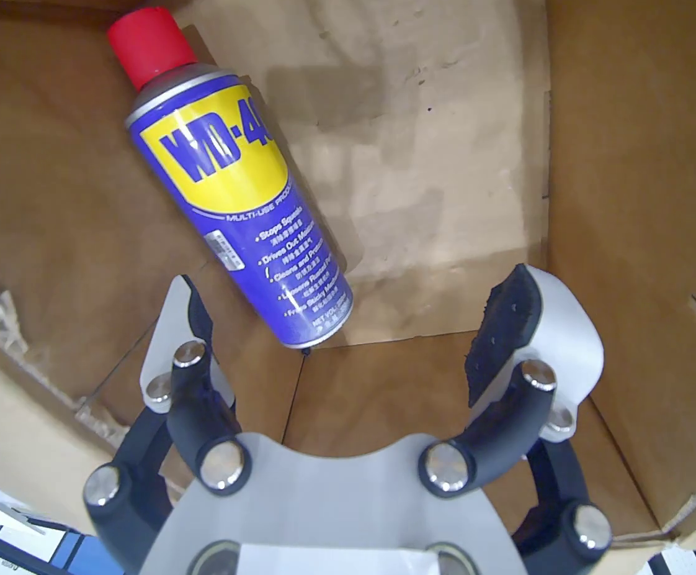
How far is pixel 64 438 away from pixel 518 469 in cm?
22.2

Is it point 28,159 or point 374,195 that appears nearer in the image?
point 28,159

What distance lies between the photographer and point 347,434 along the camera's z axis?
0.227 meters

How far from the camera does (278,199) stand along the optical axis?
15.3cm

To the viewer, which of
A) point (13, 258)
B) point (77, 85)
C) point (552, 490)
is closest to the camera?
point (552, 490)

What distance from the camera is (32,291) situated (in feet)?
0.323

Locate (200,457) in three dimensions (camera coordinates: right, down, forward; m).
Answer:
(-0.030, 0.034, 0.061)

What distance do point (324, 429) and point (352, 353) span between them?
71mm

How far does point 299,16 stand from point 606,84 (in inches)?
5.81

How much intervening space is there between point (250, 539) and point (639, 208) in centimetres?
16.3

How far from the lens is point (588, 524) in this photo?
0.198ft

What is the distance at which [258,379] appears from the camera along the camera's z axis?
0.722ft

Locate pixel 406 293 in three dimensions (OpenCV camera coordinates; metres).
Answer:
(0.045, 0.005, 0.245)

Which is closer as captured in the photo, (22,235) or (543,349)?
(543,349)

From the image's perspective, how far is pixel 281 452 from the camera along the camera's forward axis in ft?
0.206

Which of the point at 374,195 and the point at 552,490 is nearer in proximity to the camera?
the point at 552,490

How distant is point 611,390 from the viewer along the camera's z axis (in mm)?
164

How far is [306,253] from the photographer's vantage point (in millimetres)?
170

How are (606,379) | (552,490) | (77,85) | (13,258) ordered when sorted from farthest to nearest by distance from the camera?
(606,379), (77,85), (13,258), (552,490)

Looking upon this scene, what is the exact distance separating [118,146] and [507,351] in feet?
0.617

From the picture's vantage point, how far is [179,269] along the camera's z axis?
0.165m

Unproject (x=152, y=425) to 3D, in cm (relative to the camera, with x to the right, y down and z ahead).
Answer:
(-5.4, 3.8, 8.2)

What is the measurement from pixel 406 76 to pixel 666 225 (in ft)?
0.450
